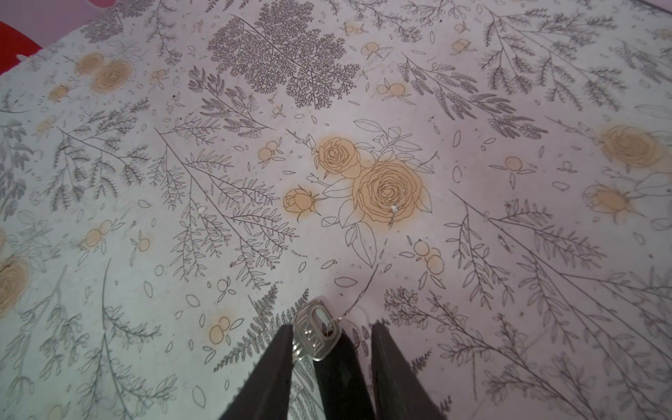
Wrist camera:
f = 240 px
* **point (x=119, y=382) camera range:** 0.128 m
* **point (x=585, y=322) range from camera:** 0.110 m
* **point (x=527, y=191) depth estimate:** 0.135 m
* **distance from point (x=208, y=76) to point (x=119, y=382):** 0.213 m
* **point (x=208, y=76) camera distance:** 0.208 m
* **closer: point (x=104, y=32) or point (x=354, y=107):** Point (x=354, y=107)
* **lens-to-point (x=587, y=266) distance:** 0.118 m
